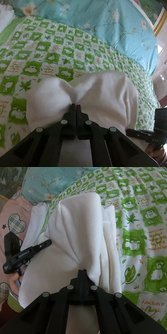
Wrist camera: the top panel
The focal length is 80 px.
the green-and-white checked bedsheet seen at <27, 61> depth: 14.8 cm
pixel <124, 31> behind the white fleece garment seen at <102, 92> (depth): 19.2 cm
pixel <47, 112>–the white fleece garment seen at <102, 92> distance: 10.4 cm
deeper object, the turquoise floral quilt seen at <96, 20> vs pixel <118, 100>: the turquoise floral quilt seen at <96, 20>
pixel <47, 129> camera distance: 6.3 cm
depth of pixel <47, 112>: 9.4 cm
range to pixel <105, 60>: 31.7 cm
